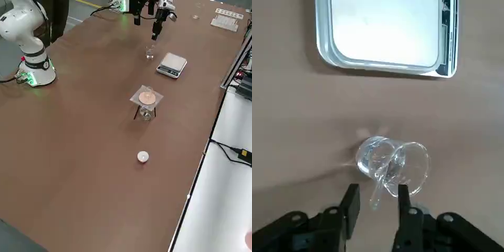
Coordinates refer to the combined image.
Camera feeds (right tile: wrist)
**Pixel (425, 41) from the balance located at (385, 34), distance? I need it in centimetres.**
5.8

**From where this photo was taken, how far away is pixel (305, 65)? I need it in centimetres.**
21.3

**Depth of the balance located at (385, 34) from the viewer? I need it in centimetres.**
21.8

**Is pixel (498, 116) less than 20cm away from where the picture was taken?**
No.

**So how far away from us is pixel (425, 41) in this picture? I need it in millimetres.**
245

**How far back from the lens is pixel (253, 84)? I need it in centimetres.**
19.3

